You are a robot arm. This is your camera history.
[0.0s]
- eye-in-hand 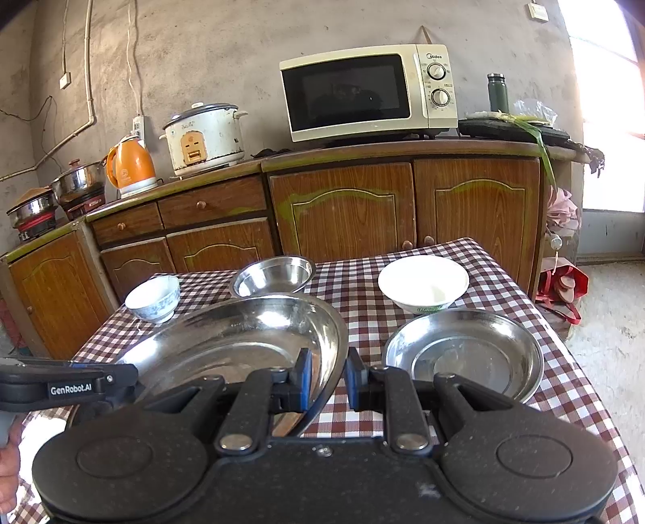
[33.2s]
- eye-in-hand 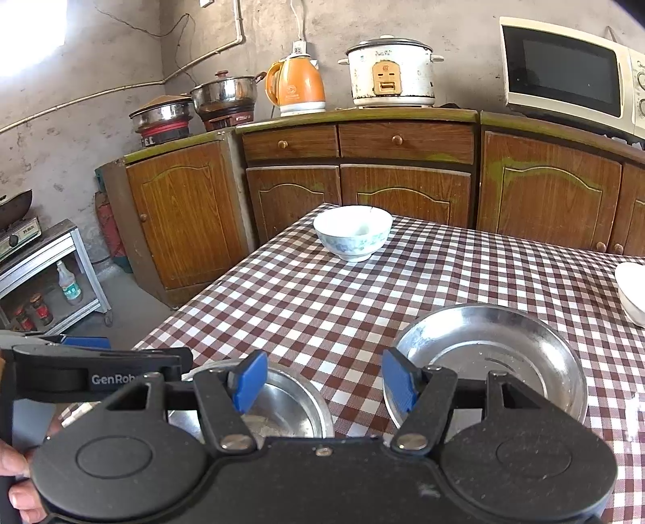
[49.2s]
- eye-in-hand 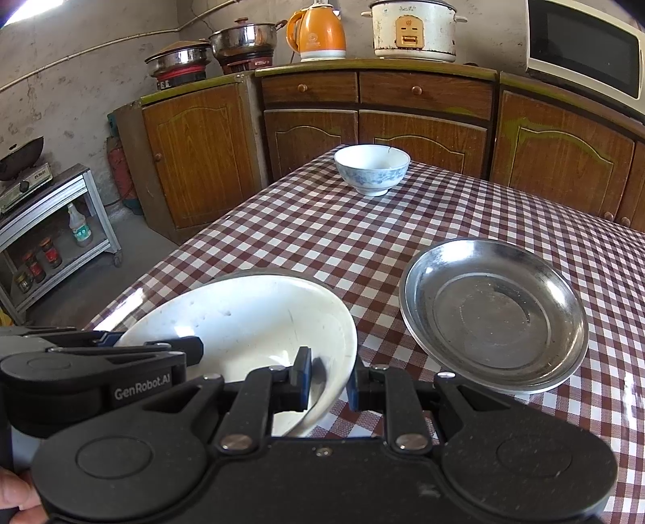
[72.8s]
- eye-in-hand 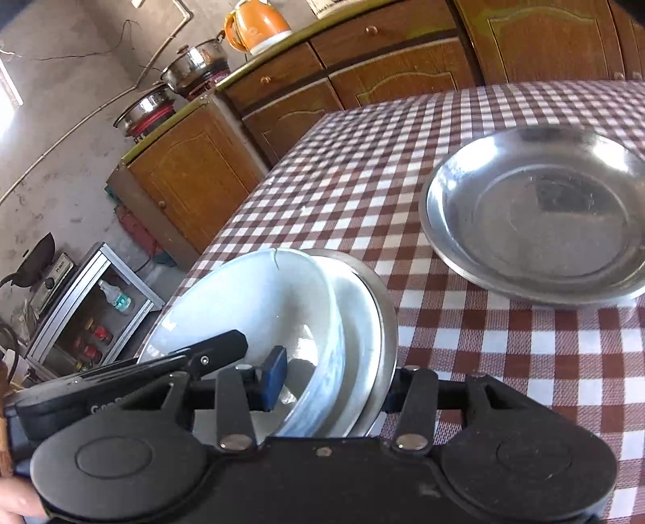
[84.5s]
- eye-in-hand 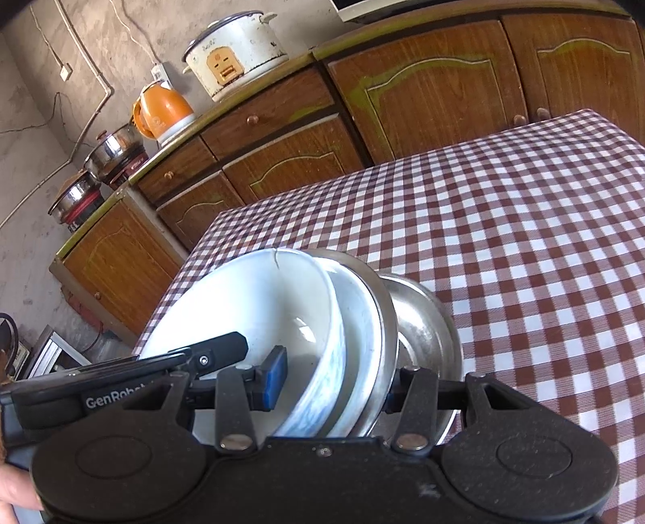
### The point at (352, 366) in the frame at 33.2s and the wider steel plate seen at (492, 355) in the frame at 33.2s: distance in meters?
Roughly 0.158 m.

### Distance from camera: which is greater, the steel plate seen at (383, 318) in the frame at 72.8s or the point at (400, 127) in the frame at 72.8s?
The point at (400, 127) in the frame at 72.8s.

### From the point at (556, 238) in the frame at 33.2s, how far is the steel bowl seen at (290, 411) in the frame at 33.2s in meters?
Roughly 0.709 m.

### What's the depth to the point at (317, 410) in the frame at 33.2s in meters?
Roughly 0.220 m.

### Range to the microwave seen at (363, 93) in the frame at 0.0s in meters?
Roughly 0.670 m.

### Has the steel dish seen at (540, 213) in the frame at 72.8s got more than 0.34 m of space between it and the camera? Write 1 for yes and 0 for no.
0

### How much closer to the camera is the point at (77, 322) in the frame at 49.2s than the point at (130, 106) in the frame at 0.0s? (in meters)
0.173 m.

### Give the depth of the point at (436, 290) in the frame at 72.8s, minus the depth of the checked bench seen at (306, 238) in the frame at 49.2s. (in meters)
-0.213 m.

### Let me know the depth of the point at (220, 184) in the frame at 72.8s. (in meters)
Roughly 1.014 m.

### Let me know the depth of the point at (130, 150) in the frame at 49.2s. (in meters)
Roughly 1.064 m.

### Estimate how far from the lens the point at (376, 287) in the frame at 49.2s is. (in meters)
Roughly 0.330 m.

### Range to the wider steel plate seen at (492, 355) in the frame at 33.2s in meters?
Roughly 0.286 m.

